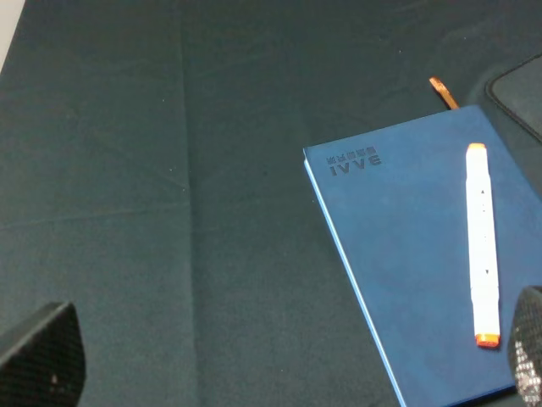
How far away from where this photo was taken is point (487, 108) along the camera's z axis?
0.465 m

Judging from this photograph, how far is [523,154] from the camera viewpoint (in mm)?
434

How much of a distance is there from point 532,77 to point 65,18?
1.653 ft

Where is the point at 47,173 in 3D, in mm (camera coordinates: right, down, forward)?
(-202, -24, 473)

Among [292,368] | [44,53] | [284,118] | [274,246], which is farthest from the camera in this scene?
[44,53]

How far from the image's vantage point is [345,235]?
0.393m

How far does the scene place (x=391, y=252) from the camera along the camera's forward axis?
0.382 meters

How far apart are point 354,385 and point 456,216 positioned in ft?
0.491

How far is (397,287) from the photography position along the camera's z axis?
1.204 feet

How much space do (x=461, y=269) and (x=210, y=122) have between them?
260 millimetres

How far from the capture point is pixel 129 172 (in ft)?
1.528

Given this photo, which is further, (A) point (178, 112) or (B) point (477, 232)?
(A) point (178, 112)

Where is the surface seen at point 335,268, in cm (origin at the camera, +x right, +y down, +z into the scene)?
(5.0, 5.2, 39.1)

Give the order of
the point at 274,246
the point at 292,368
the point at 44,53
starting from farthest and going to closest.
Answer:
the point at 44,53, the point at 274,246, the point at 292,368

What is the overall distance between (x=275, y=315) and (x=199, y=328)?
5.6cm

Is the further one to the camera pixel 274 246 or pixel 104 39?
pixel 104 39

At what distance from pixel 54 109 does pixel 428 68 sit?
372mm

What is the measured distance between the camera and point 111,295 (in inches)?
15.51

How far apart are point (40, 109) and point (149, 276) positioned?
235mm

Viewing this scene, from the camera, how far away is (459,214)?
396 millimetres

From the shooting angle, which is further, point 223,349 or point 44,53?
point 44,53

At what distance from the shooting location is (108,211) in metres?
0.442

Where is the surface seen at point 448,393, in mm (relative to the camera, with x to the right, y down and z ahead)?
(111, 120, 324)
